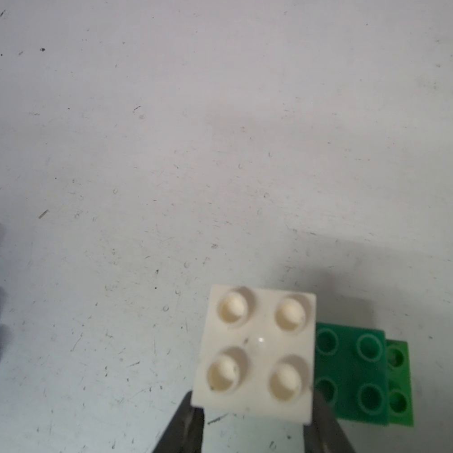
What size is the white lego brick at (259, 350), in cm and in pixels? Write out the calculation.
True size ≈ 3.2 cm
Endpoints: (202, 342), (313, 359)
Size in pixels = √((313 - 202)² + (359 - 342)²) = 112 px
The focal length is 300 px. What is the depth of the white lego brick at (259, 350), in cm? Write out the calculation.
Distance from the camera = focal length × true size / size in pixels = 300 × 3.2 / 112 = 8.6 cm
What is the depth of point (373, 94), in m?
0.246
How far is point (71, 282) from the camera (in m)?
0.206
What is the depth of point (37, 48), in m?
0.315
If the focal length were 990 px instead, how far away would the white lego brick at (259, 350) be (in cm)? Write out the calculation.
Distance from the camera = focal length × true size / size in pixels = 990 × 3.2 / 112 = 28.3 cm
